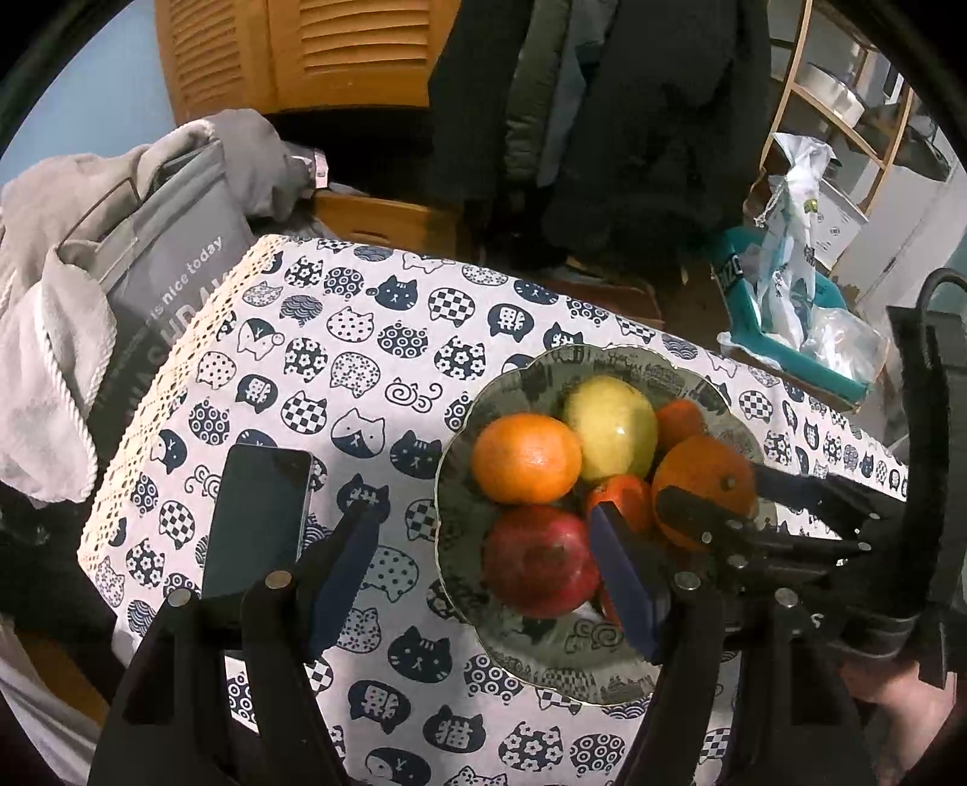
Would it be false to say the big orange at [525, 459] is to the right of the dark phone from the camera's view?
no
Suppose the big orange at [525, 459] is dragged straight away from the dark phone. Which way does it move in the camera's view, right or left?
right
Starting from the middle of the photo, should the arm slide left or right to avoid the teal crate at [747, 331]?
left
